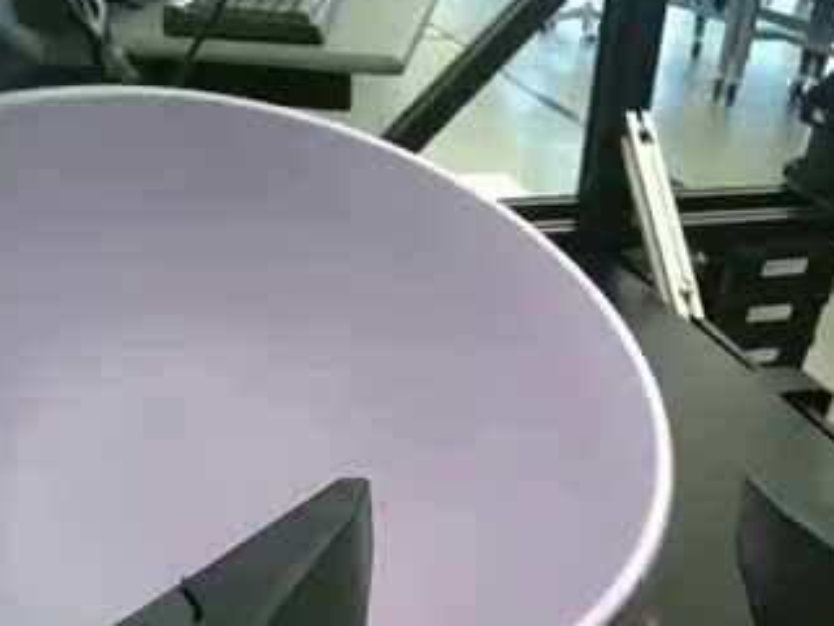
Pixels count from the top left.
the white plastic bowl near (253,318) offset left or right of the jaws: 6.8 cm left
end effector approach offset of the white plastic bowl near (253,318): 10.6 cm
